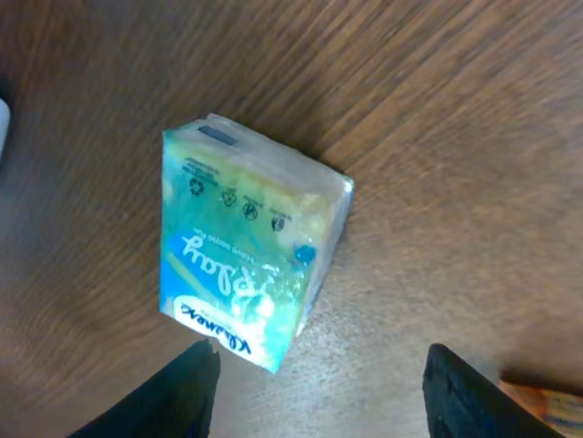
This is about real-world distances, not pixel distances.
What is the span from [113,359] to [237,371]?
9.5 centimetres

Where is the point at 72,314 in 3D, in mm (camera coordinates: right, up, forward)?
(-128, -56, 239)

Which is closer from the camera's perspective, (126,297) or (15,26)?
(15,26)

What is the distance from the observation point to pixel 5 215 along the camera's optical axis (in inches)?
8.43

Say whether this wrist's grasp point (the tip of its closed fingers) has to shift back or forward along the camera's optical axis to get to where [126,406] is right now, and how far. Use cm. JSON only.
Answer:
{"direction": "back", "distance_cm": 3.1}

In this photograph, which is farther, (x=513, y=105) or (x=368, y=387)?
(x=368, y=387)

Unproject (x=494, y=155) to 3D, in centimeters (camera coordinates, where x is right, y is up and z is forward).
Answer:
(5.4, 1.7, 10.1)

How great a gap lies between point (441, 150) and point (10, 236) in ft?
0.747

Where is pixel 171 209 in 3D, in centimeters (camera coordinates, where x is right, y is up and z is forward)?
(-3.4, 0.3, 11.7)

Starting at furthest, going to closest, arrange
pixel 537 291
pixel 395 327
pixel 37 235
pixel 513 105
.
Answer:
pixel 37 235
pixel 395 327
pixel 537 291
pixel 513 105

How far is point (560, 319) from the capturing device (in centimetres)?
11.5

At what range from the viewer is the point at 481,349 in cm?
13.3

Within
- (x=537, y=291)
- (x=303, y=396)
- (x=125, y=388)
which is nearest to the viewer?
(x=537, y=291)

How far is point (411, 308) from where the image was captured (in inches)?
5.39

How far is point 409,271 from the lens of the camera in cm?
13.0

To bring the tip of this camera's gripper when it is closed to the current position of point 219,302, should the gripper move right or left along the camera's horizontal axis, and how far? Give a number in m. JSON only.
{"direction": "left", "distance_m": 0.029}

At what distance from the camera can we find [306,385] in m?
0.183

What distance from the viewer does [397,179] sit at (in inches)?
4.55

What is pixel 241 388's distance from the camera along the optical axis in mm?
207

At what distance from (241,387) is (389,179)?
0.144m

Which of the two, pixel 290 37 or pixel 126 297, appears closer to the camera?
pixel 290 37

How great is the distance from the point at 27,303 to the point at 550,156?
28.9cm

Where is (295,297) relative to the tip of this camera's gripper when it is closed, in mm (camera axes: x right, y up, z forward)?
(-5, 12, 20)

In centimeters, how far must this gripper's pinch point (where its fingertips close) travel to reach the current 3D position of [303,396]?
10.6

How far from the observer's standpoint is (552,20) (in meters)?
0.082

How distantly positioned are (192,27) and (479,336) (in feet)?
0.445
